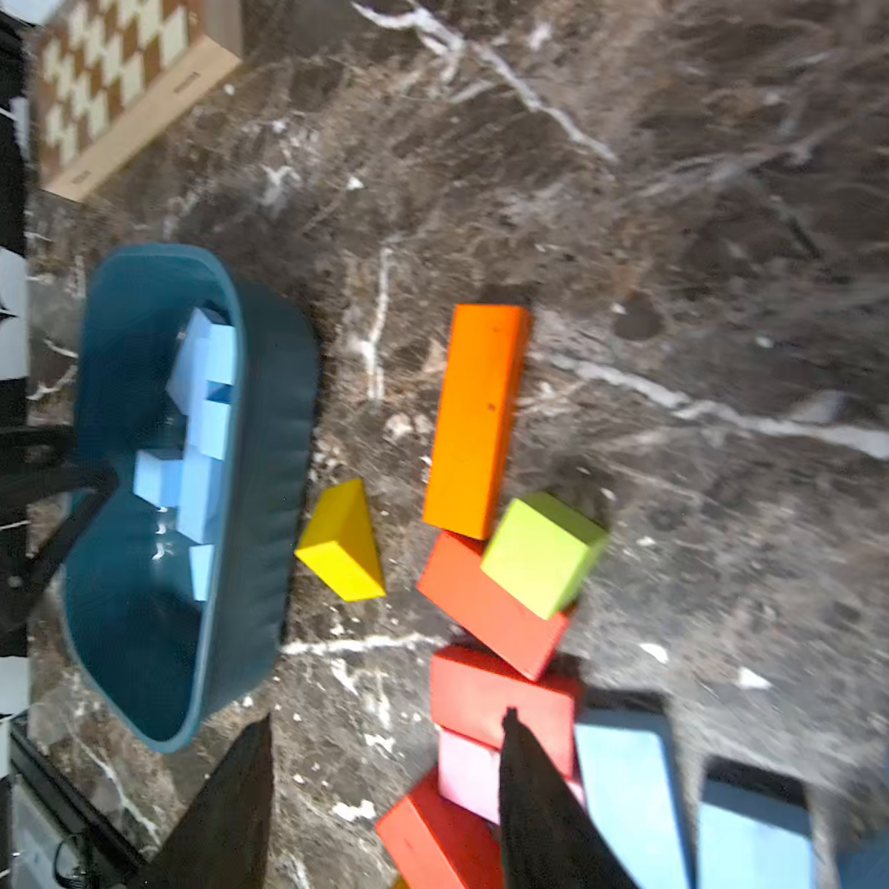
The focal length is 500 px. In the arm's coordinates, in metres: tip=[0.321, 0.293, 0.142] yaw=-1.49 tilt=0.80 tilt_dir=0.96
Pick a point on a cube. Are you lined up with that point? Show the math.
Cube: at (547, 544)
Spot straight below the gripper: (582, 604)
Offset right in the image ≈ -0.005 m
Offset up in the image ≈ 0.023 m
Image right, in the arm's axes = (cos(yaw), sin(yaw)) = (cos(-1.49), sin(-1.49)) = (0.081, -0.997)
Image up, in the arm's axes = (-sin(yaw), cos(yaw)) = (0.997, 0.081)
Move = offset right × image right + offset up × image up = -0.005 × (0.081, -0.997) + 0.023 × (0.997, 0.081) = (0.023, 0.007) m
New position = tip + move = (0.321, 0.293) + (0.023, 0.007) = (0.344, 0.300) m
Distance to move = √(0.023² + 0.007²) = 0.024 m
Lined up (within 0.02 m)? 0.024 ≥ 0.02, so no
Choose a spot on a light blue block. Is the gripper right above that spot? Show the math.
Light blue block: at (754, 831)
Spot straight below the gripper: (582, 604)
Offset right in the image ≈ 0.053 m
Offset up in the image ≈ -0.054 m
Image right, in the arm's axes = (cos(yaw), sin(yaw)) = (cos(-1.49), sin(-1.49)) = (0.081, -0.997)
Image up, in the arm's axes = (-sin(yaw), cos(yaw)) = (0.997, 0.081)
Move = offset right × image right + offset up × image up = 0.053 × (0.081, -0.997) + (-0.054) × (0.997, 0.081) = (-0.050, -0.057) m
New position = tip + move = (0.321, 0.293) + (-0.050, -0.057) = (0.271, 0.236) m
Distance to move = √((-0.050)² + (-0.057)²) = 0.076 m
Lined up (within 0.02 m)? 0.076 ≥ 0.02, so no
